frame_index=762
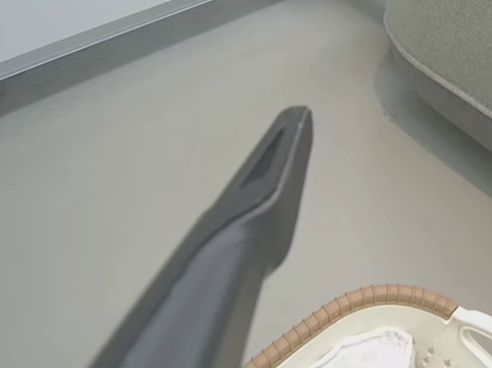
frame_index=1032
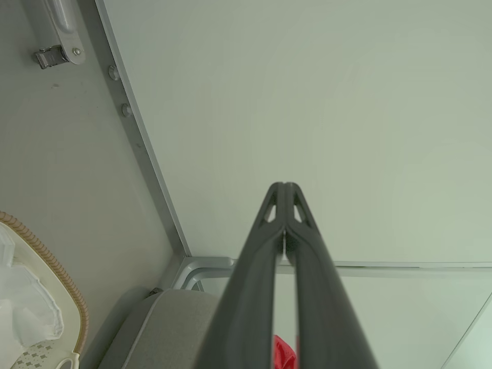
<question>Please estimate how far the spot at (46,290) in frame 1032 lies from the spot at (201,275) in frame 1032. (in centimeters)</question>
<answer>59.7 centimetres</answer>
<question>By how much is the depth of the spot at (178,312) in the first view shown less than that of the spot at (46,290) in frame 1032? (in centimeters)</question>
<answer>33.9 centimetres</answer>
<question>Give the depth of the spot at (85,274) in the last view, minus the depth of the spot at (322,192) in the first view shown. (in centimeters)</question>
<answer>9.0 centimetres</answer>
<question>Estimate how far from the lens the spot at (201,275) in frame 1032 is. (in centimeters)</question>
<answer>96.1 centimetres</answer>
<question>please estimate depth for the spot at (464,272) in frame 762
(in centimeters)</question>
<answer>45.8 centimetres</answer>
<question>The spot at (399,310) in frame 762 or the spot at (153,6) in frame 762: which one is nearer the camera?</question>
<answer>The spot at (399,310) in frame 762</answer>
